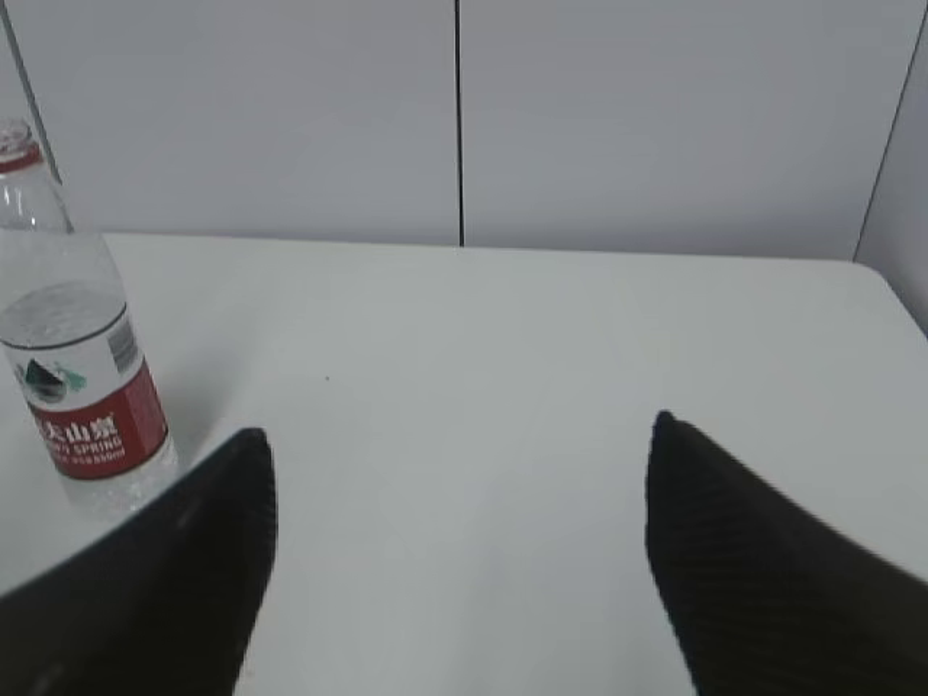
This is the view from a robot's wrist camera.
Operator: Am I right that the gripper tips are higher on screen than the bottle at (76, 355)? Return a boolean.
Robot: False
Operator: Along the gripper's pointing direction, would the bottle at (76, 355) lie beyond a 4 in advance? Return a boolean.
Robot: True
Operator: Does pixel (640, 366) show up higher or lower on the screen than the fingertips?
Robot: Higher
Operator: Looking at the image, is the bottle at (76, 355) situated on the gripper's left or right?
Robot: Left
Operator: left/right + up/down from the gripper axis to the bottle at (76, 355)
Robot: Left by 7.4 in, then down by 3.6 in
